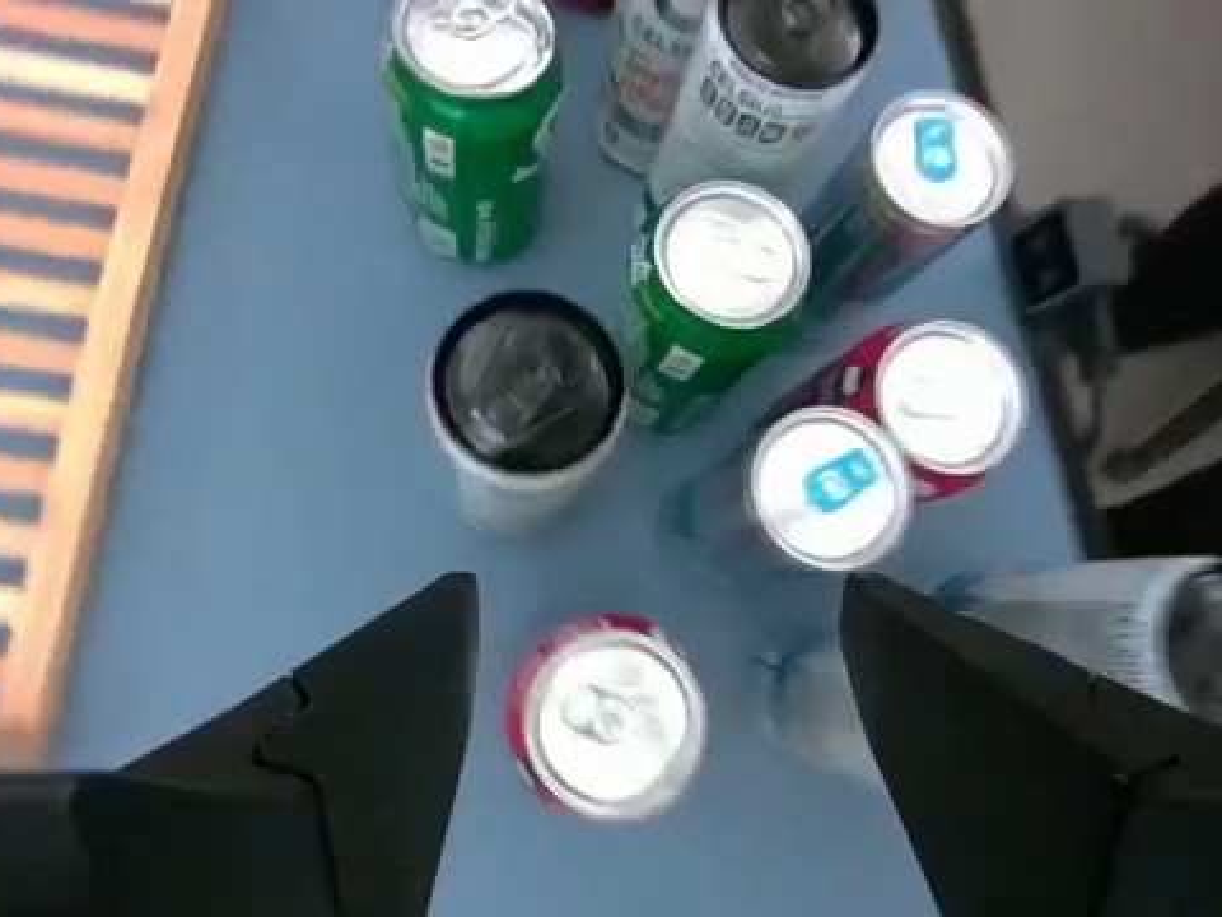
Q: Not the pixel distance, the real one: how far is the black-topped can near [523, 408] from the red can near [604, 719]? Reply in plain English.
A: The red can near [604, 719] lies at a distance from the black-topped can near [523, 408] of about 9.4 cm.
